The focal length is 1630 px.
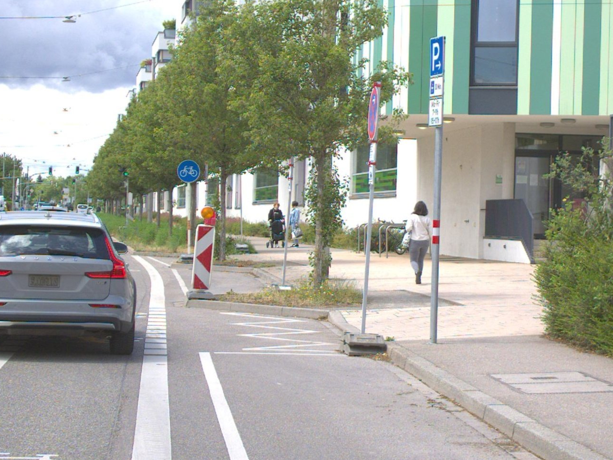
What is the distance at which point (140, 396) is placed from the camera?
13781 millimetres

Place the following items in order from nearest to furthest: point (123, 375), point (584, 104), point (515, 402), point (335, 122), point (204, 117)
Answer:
point (515, 402) < point (123, 375) < point (335, 122) < point (584, 104) < point (204, 117)

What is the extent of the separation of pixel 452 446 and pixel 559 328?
8663 millimetres

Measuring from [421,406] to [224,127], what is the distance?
28547 millimetres

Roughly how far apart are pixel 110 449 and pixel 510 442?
281cm

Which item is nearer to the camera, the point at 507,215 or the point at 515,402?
the point at 515,402

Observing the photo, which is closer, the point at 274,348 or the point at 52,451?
the point at 52,451

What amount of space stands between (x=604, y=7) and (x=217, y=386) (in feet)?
85.0

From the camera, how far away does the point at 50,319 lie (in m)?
15.6

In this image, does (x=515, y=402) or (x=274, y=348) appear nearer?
(x=515, y=402)

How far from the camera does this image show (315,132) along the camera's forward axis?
2563 centimetres

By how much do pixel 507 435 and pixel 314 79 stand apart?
1433 cm

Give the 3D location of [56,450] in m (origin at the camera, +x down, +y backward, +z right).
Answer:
(1.43, -10.69, -1.64)

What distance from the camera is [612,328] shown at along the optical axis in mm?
16346

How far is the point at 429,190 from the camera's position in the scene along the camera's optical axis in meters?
52.1

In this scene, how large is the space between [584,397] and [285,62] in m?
13.1

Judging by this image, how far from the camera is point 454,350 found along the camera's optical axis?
17253 millimetres

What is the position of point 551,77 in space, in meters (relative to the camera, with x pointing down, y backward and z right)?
(-3.60, -38.95, 5.82)

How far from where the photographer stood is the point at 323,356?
17.8 m

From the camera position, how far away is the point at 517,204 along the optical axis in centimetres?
4202

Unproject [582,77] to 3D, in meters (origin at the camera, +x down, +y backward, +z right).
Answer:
(-3.58, -38.78, 6.53)

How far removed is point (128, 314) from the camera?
15.8 meters

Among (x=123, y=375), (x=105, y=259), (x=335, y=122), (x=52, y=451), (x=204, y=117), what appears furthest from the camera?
(x=204, y=117)
